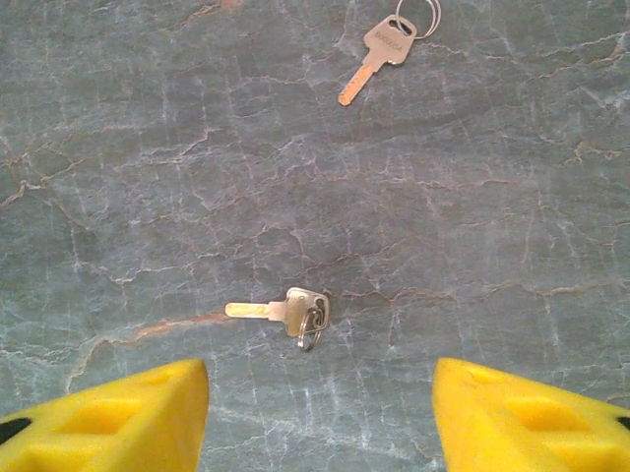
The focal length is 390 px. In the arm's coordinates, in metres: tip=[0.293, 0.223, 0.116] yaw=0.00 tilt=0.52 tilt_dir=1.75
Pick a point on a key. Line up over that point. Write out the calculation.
Key: pixel (388, 44)
Spot straight below the gripper: (341, 314)
Error right in the image ~ 0.025 m
Error up in the image ~ 0.136 m
Image right, in the arm's axes = (cos(yaw), sin(yaw)) = (cos(0.00), sin(0.00)) = (1.000, 0.000)
Image up, in the arm's axes = (-sin(yaw), cos(yaw)) = (0.000, 1.000)
Move = error right * image right + error up * image up = 0.025 * (1.000, 0.000) + 0.136 * (0.000, 1.000) = (0.025, 0.136) m
Target = tip + move = (0.293, 0.223) + (0.025, 0.136) = (0.318, 0.359) m
Length of the move = sqrt(0.025**2 + 0.136**2) = 0.138 m
Lined up already (within 0.02 m)? 0.138 >= 0.02, so no
